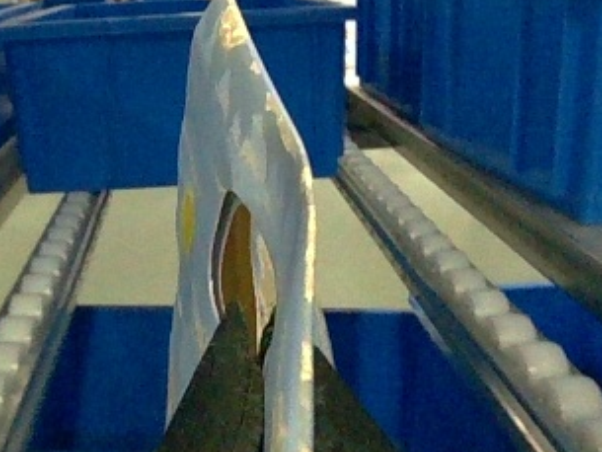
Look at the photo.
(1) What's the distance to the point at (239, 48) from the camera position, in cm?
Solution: Depth: 11.6 centimeters.
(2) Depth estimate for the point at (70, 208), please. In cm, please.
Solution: It's roughly 84.5 centimeters from the lens.
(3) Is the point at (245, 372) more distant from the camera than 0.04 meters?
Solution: Yes
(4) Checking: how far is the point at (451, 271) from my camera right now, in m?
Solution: 0.606 meters or so.
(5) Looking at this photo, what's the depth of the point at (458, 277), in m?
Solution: The camera is 0.594 meters from the point at (458, 277).
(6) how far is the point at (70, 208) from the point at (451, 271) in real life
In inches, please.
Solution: About 17.0 inches apart.
